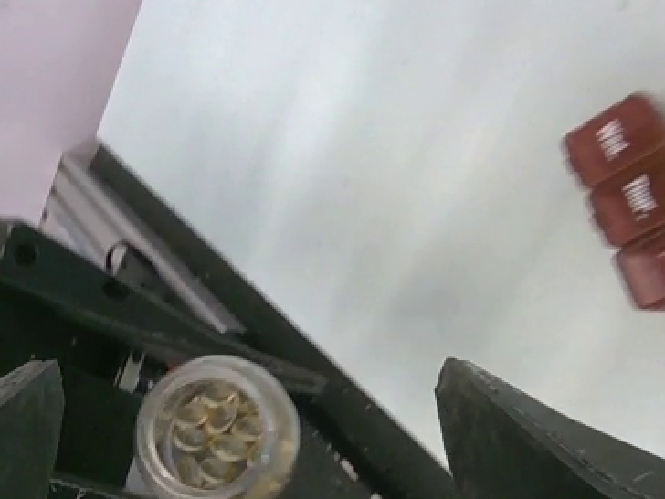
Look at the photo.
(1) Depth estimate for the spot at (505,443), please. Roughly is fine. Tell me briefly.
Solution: It's about 11 cm away.
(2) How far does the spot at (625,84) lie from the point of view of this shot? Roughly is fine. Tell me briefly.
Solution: Estimated at 34 cm.
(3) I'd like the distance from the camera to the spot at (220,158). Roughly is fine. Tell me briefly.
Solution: 56 cm or so.
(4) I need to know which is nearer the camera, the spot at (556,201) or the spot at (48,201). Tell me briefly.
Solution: The spot at (556,201) is closest.
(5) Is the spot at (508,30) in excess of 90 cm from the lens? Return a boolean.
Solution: false
